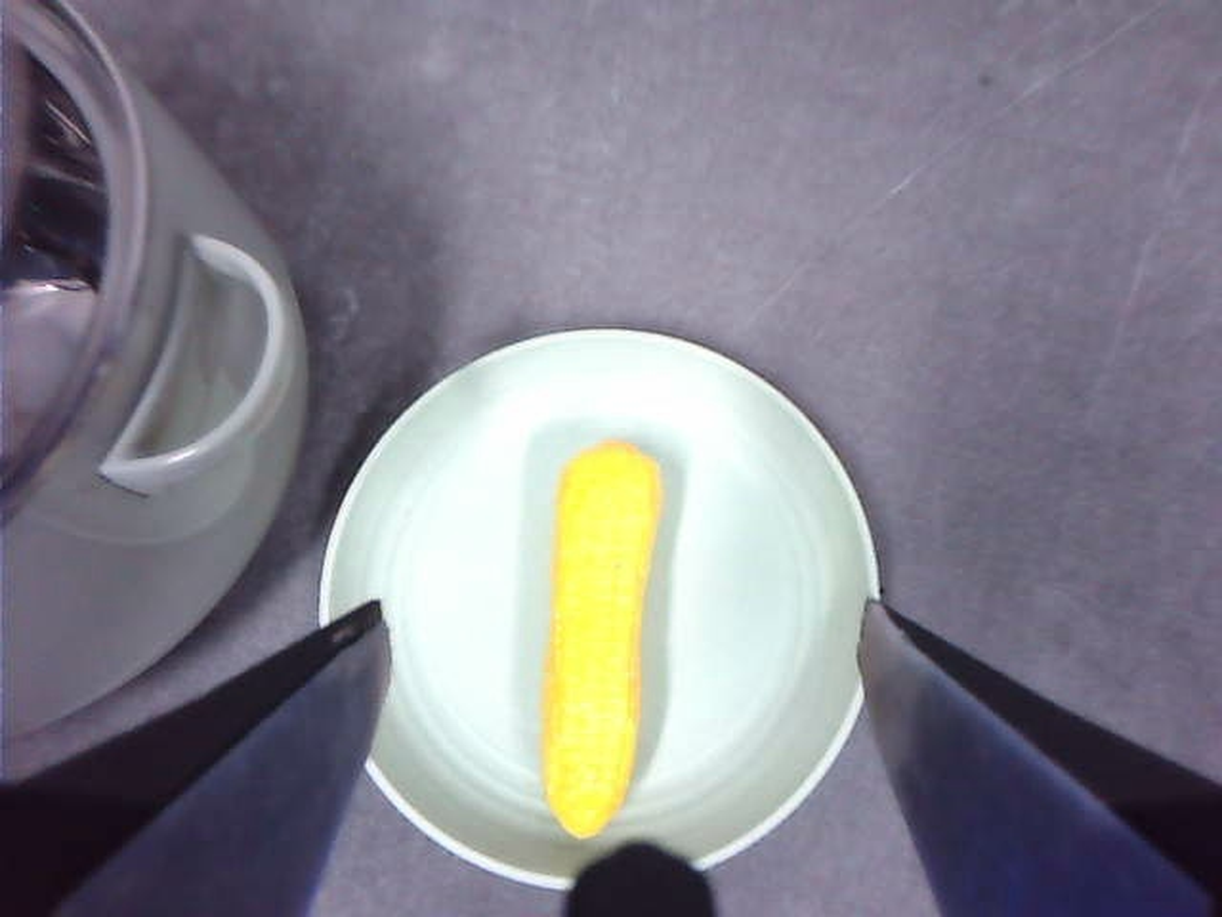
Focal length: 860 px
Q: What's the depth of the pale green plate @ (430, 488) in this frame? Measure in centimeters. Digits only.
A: 33.6
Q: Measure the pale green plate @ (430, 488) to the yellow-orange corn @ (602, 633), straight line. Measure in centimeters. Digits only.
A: 9.5
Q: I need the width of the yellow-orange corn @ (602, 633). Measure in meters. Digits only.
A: 0.031
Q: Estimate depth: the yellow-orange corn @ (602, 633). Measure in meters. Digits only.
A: 0.290
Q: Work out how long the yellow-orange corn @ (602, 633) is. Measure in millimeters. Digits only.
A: 134
